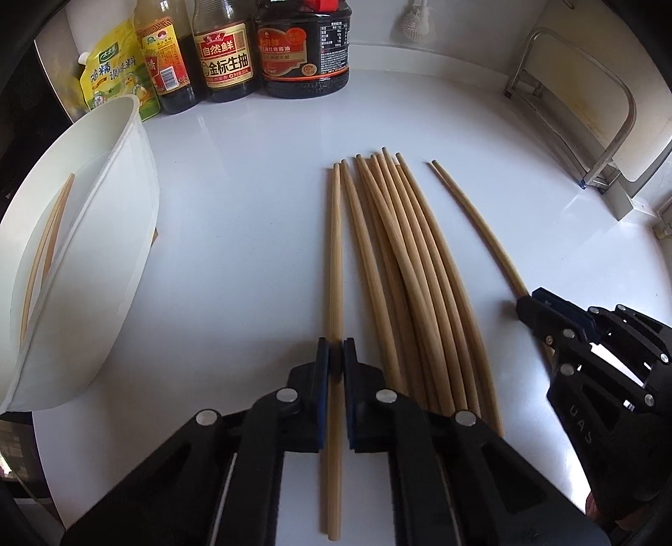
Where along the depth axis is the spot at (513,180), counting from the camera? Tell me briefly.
The spot at (513,180) sits about 0.187 m away.
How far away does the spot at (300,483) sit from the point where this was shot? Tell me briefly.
Close to 0.101 m.
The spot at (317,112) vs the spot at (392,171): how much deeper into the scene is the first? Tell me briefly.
Just about 0.040 m.
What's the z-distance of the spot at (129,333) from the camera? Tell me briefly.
Depth: 0.128 m.
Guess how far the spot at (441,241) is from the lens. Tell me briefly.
That's 0.151 m.
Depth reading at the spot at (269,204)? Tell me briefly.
0.165 m from the camera.
